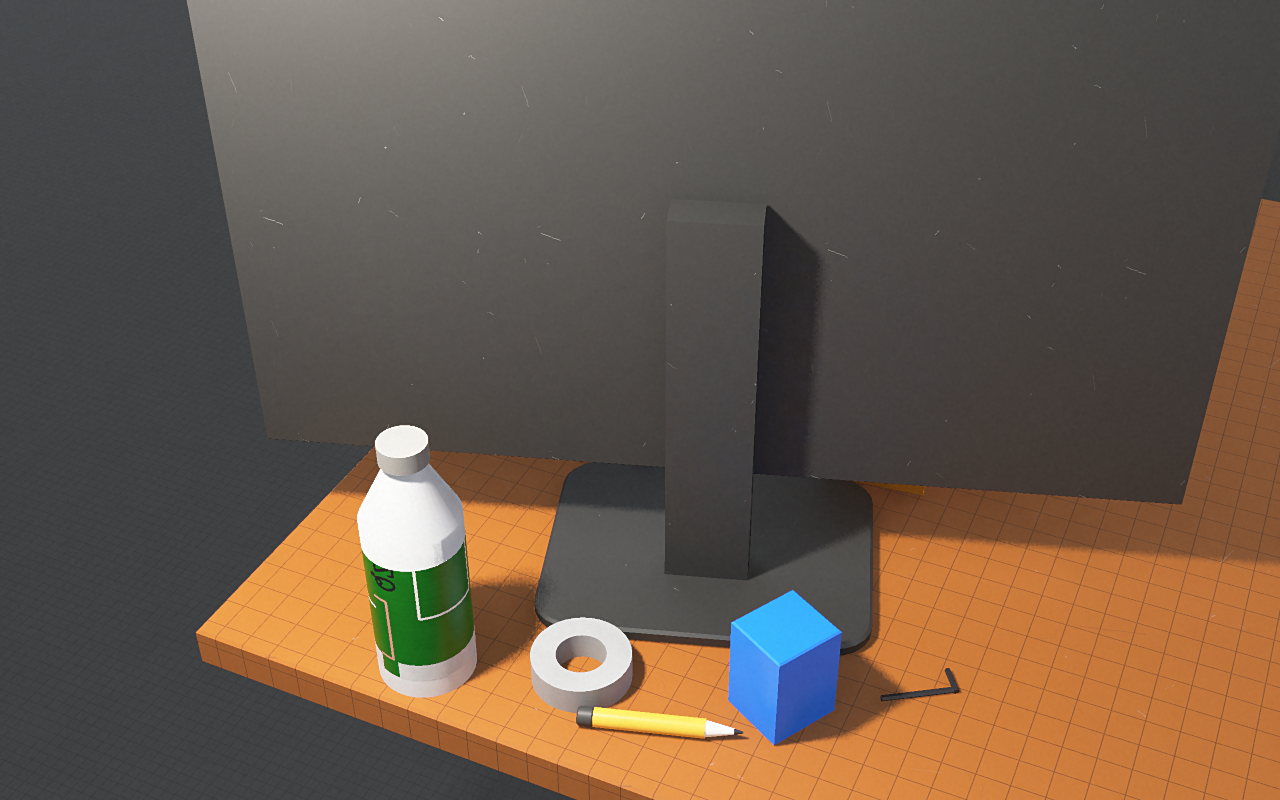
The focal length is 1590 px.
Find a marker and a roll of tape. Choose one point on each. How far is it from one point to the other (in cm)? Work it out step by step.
Marker: pixel (651, 723), depth ≈ 95.0 cm
Roll of tape: pixel (581, 644), depth ≈ 100.2 cm
Difference across the image ≈ 5.9 cm
Depth difference = 100.2 − 95.0 = 5.2 cm
Distance = √(difference across the image² + depth difference²) = √(5.9² + 5.2²) = 7.9 cm
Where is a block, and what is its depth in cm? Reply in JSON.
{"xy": [783, 666], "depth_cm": 91.0}
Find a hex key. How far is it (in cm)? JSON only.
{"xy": [925, 692], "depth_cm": 97.7}
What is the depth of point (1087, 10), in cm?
82.0
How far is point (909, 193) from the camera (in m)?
0.90
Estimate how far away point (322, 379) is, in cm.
102.6
